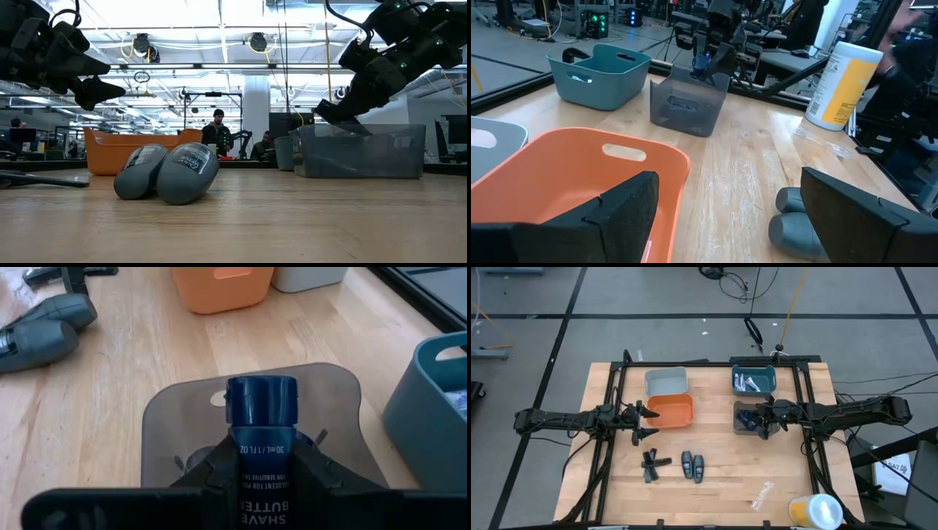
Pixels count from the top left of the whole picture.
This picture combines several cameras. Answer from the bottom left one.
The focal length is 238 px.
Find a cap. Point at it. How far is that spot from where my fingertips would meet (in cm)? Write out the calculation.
Where the fingertips would meet: pixel (257, 440), depth ≈ 10.9 cm
Cap: pixel (262, 402), depth ≈ 8.3 cm
Ahead = object depth - fingertip depth = 8.3 - 10.9 = -2.6 cm
Right of the fingertips ≈ -0.1 cm
Down from the fingertips ≈ -1.8 cm
Distance = √(ahead² + right² + down²) = √((-2.6)² + (-0.1)² + (-1.8)²) = 3.2 cm
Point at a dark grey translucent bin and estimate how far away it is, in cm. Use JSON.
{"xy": [183, 406], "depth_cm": 17.7}
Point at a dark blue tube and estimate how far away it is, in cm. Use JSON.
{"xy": [262, 423], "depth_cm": 8.3}
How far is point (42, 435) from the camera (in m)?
0.215
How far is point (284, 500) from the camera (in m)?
0.081
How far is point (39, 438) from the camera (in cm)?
21.3
